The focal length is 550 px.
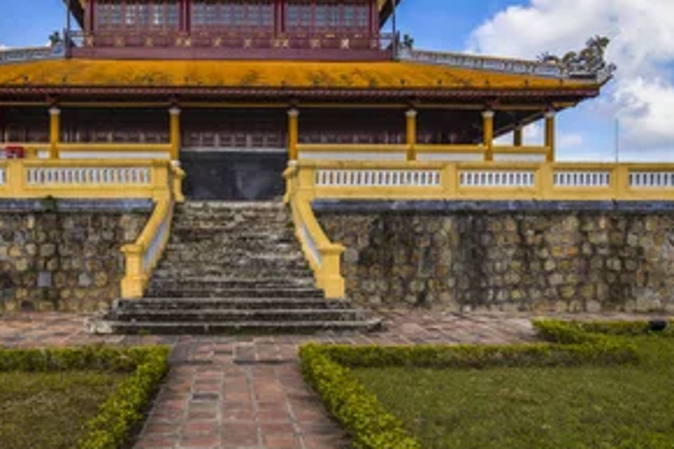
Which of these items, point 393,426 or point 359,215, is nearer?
point 393,426

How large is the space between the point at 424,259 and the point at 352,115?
8874mm

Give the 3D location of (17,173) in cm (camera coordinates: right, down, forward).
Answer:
(-712, -116, 1127)

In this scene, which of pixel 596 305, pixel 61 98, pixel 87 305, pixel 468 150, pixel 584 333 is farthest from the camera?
pixel 468 150

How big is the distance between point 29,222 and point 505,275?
10.9 metres

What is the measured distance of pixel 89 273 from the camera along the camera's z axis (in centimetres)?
1138

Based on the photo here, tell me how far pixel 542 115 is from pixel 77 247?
16098 mm

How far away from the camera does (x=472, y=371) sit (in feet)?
23.7

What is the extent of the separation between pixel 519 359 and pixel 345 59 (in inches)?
669

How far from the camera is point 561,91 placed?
63.6 feet

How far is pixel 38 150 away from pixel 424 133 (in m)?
13.9

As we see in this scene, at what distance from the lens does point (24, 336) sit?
8294mm

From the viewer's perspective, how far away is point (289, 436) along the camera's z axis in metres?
4.78

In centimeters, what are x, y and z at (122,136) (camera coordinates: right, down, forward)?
(-773, -315, 1879)

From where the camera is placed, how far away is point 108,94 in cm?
1656

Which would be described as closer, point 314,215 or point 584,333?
point 584,333

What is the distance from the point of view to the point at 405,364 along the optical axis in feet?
23.8

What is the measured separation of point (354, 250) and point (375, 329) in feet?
11.1

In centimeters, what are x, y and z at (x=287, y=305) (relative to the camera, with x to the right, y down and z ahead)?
(-98, 150, 1001)

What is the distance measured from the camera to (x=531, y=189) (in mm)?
13860

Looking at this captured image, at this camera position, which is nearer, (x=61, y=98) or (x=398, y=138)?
(x=61, y=98)

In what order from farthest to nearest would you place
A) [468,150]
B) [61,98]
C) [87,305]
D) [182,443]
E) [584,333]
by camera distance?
[468,150] > [61,98] > [87,305] > [584,333] > [182,443]

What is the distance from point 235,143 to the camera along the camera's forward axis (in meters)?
19.7
